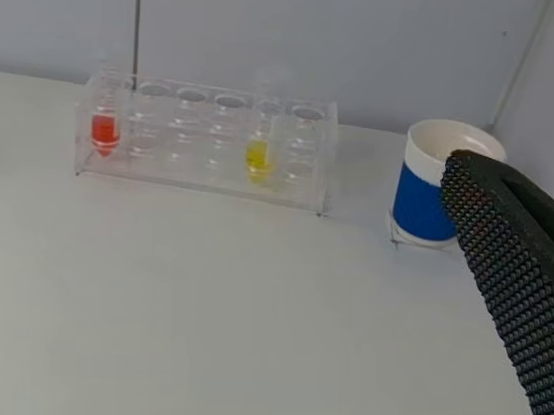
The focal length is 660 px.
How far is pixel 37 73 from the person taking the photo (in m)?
0.756

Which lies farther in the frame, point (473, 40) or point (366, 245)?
point (473, 40)

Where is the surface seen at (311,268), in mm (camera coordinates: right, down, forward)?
(25, 51, 561)

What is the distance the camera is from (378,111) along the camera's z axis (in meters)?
0.776

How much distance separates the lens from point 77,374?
43.0 centimetres

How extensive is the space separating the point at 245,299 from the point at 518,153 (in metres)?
0.361

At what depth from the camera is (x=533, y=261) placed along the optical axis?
10.2 cm

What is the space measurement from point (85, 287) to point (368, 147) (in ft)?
1.188

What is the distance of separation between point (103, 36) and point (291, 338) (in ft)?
1.395

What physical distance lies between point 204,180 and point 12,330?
0.244 meters

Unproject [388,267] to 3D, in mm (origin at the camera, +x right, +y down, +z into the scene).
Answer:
(89, 51, 582)

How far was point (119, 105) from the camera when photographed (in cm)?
59.7

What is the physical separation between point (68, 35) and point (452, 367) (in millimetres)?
527

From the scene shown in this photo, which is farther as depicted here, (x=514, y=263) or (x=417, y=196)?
(x=417, y=196)

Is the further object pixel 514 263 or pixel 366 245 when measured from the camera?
pixel 366 245

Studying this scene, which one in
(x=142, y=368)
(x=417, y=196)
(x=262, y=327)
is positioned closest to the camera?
(x=142, y=368)

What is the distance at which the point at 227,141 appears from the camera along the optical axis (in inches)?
27.01

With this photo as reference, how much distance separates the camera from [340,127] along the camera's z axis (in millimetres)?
759

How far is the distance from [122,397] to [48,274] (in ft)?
0.423

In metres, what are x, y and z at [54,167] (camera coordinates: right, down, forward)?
(-0.213, -0.038, 0.605)

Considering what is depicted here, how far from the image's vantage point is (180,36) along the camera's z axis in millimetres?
725

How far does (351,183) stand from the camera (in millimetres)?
673

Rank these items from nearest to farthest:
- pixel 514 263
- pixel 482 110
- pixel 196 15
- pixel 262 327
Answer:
pixel 514 263 < pixel 262 327 < pixel 196 15 < pixel 482 110
